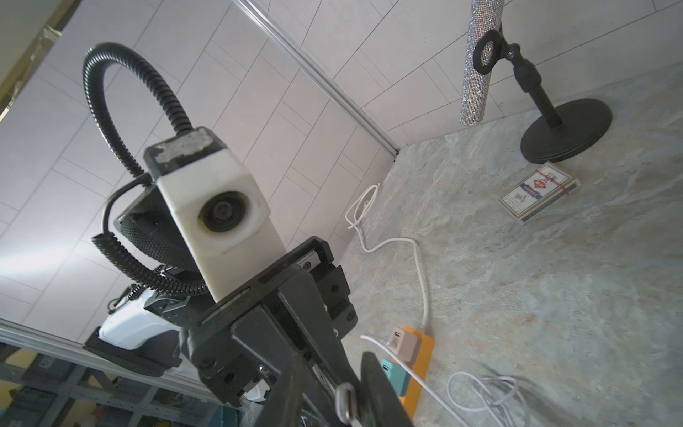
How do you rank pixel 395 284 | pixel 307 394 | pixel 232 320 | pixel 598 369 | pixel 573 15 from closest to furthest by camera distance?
pixel 307 394 < pixel 232 320 < pixel 598 369 < pixel 573 15 < pixel 395 284

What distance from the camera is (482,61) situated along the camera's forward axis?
354mm

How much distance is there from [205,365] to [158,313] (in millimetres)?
155

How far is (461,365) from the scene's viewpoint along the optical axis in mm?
368

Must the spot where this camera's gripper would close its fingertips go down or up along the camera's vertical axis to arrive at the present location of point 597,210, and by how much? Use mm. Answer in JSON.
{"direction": "up", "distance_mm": 71}

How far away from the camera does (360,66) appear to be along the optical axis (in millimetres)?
679

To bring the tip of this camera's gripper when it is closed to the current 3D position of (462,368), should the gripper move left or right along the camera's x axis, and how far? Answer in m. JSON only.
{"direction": "right", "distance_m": 0.201}

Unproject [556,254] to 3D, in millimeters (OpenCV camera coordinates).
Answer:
(321, 36, 339)

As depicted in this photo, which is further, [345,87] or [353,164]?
[353,164]

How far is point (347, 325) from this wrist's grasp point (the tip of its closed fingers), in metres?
0.105

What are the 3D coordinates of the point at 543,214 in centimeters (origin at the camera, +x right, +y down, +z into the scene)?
(33.7, -1.9, 37.9)

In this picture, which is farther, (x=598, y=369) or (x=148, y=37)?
(x=148, y=37)

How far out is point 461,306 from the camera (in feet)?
1.353

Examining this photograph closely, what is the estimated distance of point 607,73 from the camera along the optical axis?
38.7 centimetres

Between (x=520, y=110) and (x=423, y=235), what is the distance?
31.8cm

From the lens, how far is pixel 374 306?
588 millimetres

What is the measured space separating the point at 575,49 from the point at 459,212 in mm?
295

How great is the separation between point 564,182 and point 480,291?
0.642ft

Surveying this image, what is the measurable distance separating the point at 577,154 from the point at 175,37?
3.173ft

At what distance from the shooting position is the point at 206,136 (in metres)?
0.119

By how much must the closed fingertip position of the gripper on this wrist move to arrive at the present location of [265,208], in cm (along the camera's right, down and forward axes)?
(-3.7, -6.0, 3.9)

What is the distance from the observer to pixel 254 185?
12.0 cm

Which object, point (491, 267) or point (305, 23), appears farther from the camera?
point (305, 23)

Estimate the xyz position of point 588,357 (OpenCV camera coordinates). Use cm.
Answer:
(29.0, 13.7, 26.8)

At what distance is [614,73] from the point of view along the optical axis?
0.382m

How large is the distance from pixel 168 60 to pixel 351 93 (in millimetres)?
547

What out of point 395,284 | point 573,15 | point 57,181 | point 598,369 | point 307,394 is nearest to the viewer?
point 307,394
